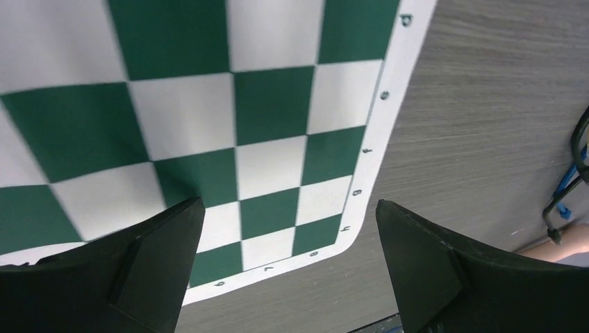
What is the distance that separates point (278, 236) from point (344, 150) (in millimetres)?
77

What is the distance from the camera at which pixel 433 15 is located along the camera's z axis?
0.139m

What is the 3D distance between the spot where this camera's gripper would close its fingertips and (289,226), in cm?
5.8

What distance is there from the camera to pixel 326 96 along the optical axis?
0.145 meters

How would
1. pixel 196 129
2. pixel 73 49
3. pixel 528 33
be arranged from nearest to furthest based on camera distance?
pixel 73 49, pixel 196 129, pixel 528 33

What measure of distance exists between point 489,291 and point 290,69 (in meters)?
0.104

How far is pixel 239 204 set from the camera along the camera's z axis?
170 millimetres

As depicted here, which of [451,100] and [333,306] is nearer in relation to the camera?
[451,100]

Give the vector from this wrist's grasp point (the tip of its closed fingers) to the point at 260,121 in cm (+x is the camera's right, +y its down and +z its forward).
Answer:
(-1.3, -3.9, -1.0)

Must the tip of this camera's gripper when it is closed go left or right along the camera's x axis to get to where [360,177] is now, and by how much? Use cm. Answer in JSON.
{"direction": "right", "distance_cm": 4.7}

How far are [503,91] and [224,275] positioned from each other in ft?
0.749

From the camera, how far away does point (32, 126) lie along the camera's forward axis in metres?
0.104

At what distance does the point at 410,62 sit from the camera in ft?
0.498

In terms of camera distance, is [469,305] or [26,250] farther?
[26,250]

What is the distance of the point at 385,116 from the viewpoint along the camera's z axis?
0.170m

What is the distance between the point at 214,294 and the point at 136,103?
0.161 metres

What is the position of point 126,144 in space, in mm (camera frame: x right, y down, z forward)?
(-68, -9, 121)

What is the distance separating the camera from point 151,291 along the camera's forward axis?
95 millimetres

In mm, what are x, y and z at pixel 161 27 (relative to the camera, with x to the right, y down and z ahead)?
(-45, -47, 100)

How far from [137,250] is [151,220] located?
23 millimetres

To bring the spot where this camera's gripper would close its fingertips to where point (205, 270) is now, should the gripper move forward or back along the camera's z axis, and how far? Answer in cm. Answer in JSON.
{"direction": "forward", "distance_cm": 4.8}

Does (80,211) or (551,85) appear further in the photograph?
(551,85)

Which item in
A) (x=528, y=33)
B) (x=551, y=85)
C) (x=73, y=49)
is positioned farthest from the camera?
(x=551, y=85)

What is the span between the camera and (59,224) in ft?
0.435

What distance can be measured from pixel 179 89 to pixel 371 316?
421 millimetres

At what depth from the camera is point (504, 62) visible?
0.181 m

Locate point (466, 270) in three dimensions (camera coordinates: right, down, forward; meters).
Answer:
(0.042, 0.025, 0.073)
